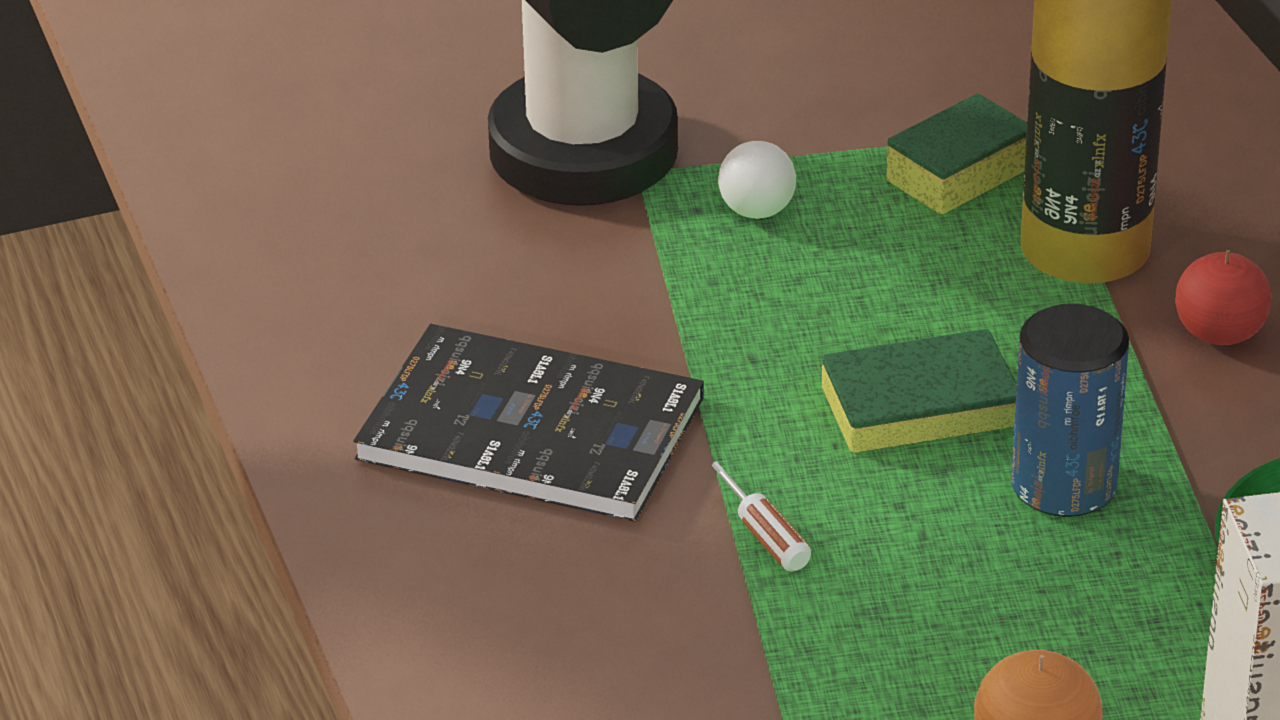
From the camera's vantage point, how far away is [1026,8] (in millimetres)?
2786

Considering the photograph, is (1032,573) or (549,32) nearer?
(1032,573)

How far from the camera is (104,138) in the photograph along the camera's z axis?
267.1cm

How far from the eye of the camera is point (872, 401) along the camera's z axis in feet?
7.788

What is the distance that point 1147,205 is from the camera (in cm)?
249.6

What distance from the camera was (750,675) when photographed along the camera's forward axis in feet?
7.277

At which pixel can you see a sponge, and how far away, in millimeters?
[919, 390], 2382 millimeters

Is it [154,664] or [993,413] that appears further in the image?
[154,664]

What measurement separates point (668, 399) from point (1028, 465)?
24.1 centimetres

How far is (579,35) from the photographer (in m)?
2.507

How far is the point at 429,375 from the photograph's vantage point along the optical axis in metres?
2.420

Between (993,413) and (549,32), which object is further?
(549,32)

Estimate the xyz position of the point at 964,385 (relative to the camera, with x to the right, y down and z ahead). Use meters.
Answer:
(0.206, 0.016, 2.385)

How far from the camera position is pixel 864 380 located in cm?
239.1

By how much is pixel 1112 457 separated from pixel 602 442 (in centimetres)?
32.0

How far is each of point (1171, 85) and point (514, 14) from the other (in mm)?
488

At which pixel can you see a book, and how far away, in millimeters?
[530, 421], 2381 millimeters

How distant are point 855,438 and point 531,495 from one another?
8.18 inches

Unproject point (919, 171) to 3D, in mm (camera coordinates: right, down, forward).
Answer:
(192, -129, 2572)
